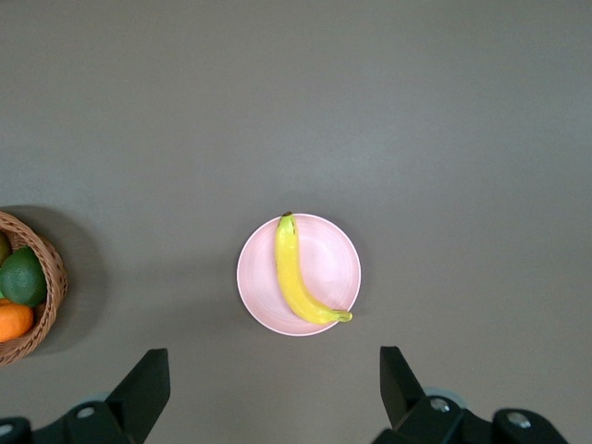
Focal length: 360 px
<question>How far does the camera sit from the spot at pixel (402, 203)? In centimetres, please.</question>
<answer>Approx. 58.8 centimetres.</answer>
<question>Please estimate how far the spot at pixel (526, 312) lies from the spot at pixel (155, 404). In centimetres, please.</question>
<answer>Approx. 64.7 centimetres.</answer>
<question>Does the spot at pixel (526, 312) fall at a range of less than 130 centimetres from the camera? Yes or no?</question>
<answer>Yes.</answer>
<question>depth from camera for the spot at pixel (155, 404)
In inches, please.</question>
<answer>Approx. 5.3 inches.</answer>
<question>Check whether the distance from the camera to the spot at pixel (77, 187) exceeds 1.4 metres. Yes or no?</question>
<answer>No.</answer>
